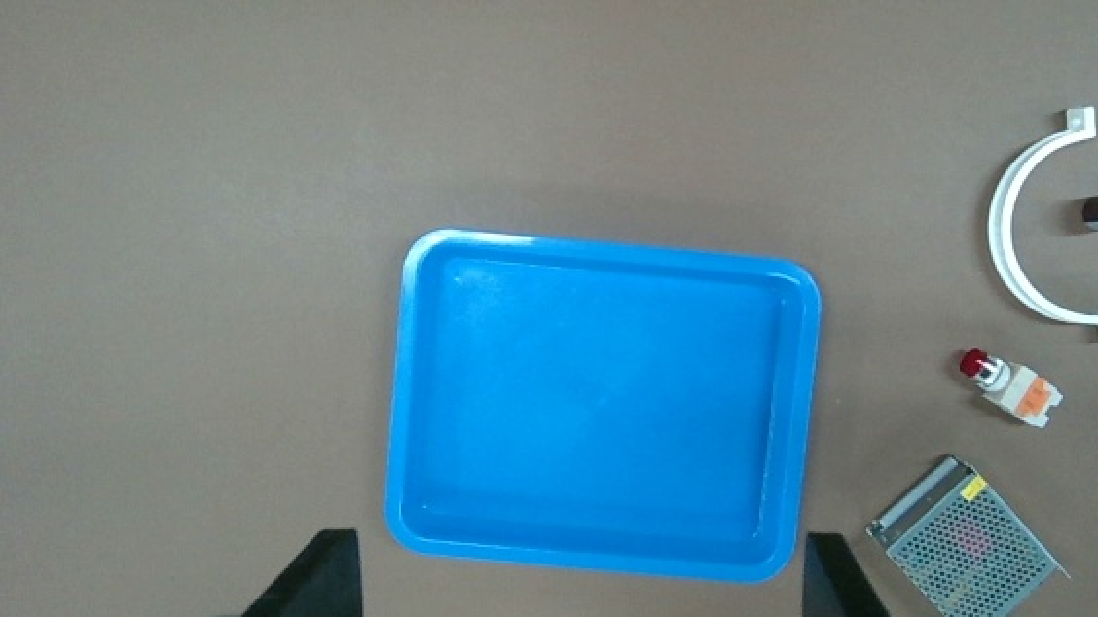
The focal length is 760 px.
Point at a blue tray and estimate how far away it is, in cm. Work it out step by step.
Location: (604, 398)
Opposite edges: (394, 388), (806, 423)
Size in pixels = √((806 - 394)² + (423 - 388)²) = 413 px
Actual size ≈ 33.1 cm
Distance = focal length × actual size / size in pixels = 760 × 33.1 / 413 = 60.9 cm
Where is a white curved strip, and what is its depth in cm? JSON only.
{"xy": [1079, 129], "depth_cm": 62.6}
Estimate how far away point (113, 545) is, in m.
0.621
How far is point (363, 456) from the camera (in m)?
0.627
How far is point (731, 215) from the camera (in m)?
0.632
